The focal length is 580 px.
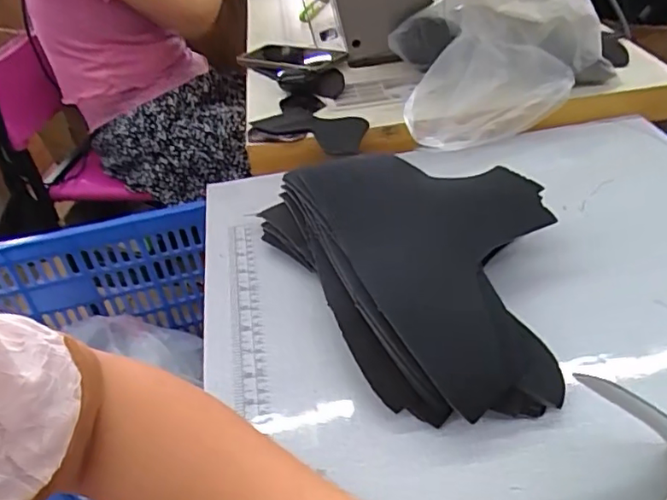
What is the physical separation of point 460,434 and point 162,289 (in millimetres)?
702

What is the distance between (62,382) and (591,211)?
1.632 feet

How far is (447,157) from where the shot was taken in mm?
656

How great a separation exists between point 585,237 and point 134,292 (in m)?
0.730

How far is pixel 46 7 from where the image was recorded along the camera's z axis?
104.7cm

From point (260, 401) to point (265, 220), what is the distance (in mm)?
203

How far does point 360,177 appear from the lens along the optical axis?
0.557 meters

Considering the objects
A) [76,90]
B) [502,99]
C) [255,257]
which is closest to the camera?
[255,257]

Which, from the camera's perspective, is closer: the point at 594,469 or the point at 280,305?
the point at 594,469

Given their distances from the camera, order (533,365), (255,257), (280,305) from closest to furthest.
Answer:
(533,365)
(280,305)
(255,257)

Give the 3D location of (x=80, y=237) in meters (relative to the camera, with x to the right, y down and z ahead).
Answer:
(-0.394, -0.019, 0.911)

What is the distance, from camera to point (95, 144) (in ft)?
3.841

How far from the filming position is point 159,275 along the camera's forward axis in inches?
38.09

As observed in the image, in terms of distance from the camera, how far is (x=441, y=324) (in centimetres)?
41.3

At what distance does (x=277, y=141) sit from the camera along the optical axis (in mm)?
682

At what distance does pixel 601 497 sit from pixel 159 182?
39.04 inches

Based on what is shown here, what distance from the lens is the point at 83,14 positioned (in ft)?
3.429

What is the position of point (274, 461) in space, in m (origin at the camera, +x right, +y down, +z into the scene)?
(-0.033, 0.117, 0.321)

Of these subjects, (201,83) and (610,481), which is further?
(201,83)

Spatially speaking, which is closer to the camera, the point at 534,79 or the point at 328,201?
the point at 328,201

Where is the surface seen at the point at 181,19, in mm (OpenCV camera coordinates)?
(-318, -484, 1217)

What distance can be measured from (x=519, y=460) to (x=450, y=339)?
3.51 inches

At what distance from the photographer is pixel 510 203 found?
49.1 centimetres
